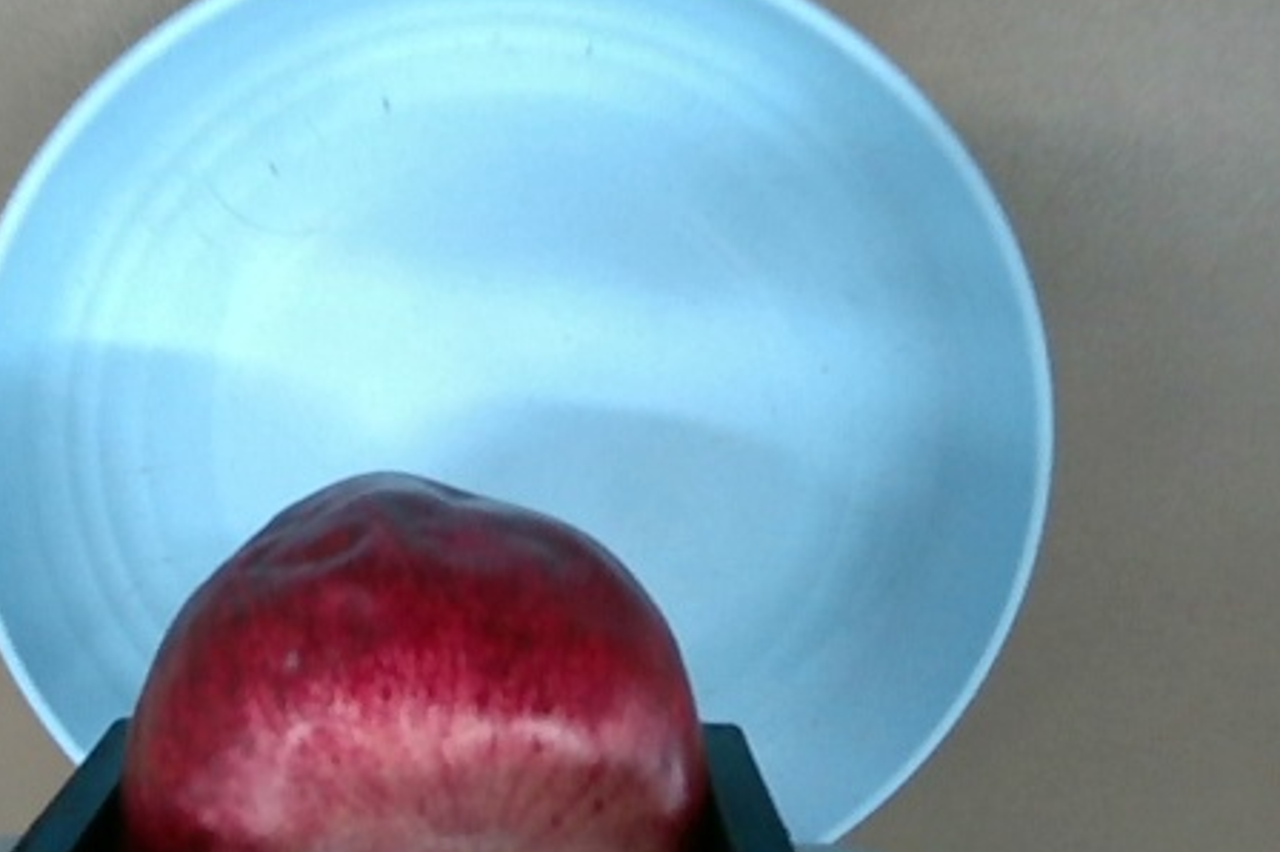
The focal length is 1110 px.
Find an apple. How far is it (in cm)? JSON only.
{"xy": [418, 773], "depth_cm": 11.3}
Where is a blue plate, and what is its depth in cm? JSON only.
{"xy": [547, 215], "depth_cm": 20.8}
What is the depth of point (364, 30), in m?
0.190
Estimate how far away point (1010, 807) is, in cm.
25.6
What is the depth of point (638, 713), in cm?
12.1
